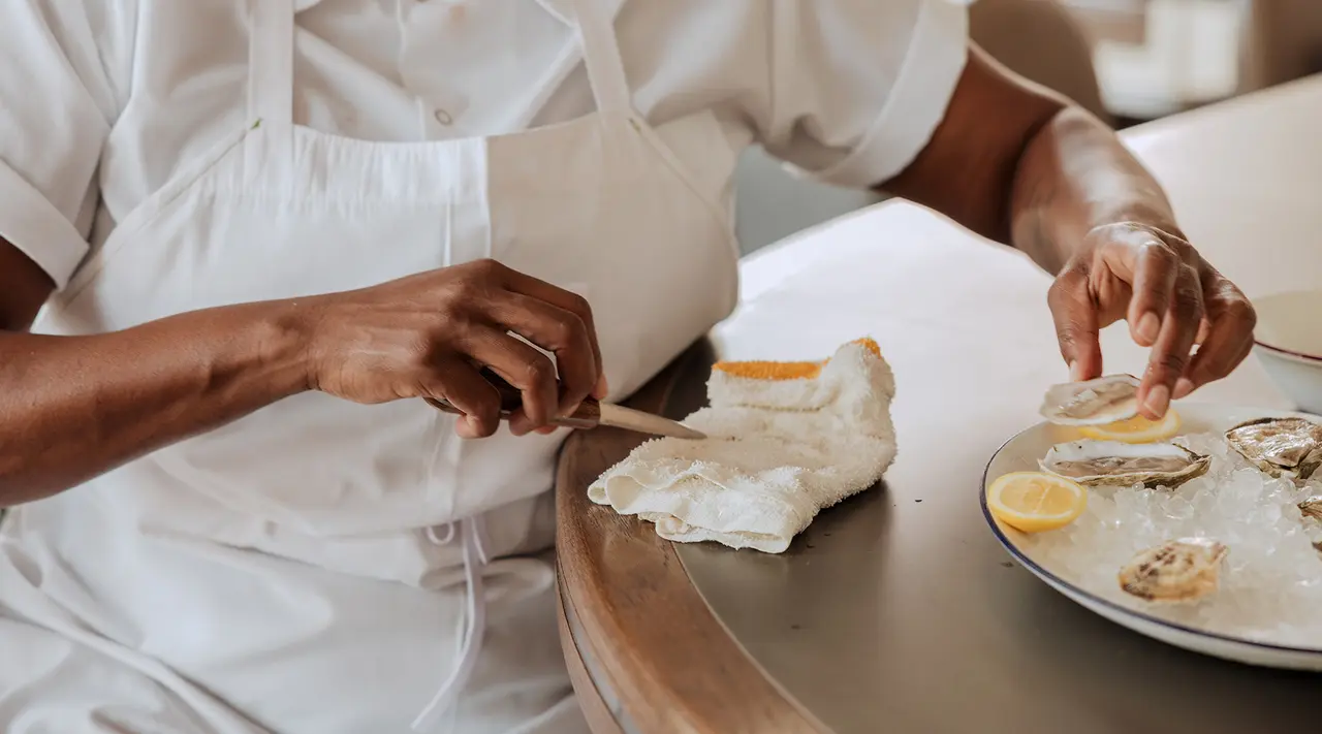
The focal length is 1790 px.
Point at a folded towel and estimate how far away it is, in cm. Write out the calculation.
Position in the image: (763, 452)
Edges: (623, 513), (892, 391)
Span in pixels = √((892 - 623)² + (513 - 391)²) = 295 px
Physical span ≈ 17.2 cm
Distance from the camera = focal length · physical span / span in pixels = 1790 · 17.2 / 295 = 104.4 cm
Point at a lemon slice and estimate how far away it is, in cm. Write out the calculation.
Position in the image: (1136, 428)
Edges: (1082, 434), (1178, 424)
Span in pixels = √((1178 - 1082)² + (434 - 424)²) = 97 px
Physical span ≈ 5.4 cm
Distance from the camera = focal length · physical span / span in pixels = 1790 · 5.4 / 97 = 99.6 cm
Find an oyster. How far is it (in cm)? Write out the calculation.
Position in the image: (1124, 464)
Edges: (1041, 460), (1209, 465)
Span in pixels = √((1209 - 1041)² + (465 - 460)²) = 168 px
Physical span ≈ 9.2 cm
Distance from the camera = focal length · physical span / span in pixels = 1790 · 9.2 / 168 = 98.0 cm
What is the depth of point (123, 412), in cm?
102.7
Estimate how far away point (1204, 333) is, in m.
1.03
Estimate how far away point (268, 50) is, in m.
1.09
